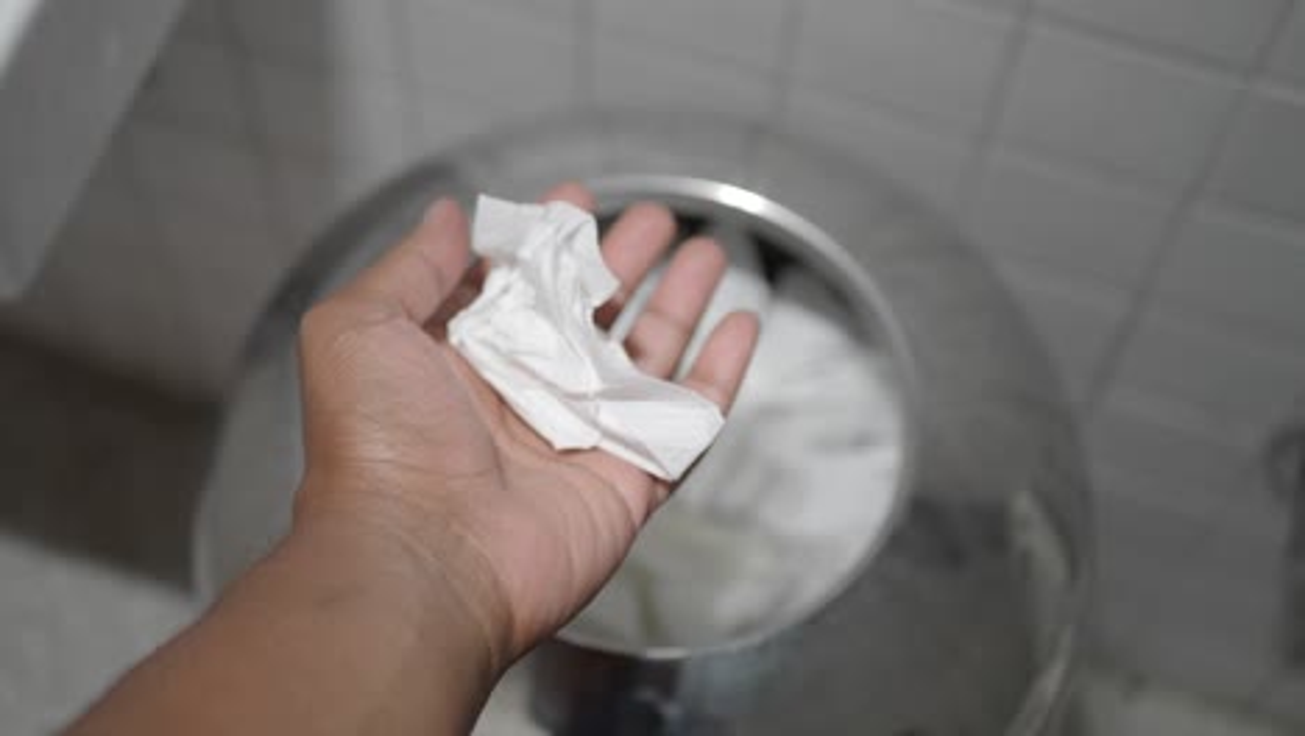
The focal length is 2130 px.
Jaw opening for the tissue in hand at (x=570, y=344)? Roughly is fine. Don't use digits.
two inches
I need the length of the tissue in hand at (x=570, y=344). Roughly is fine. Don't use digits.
four inches
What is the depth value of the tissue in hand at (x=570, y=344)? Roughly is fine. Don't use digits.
twenty-seven inches
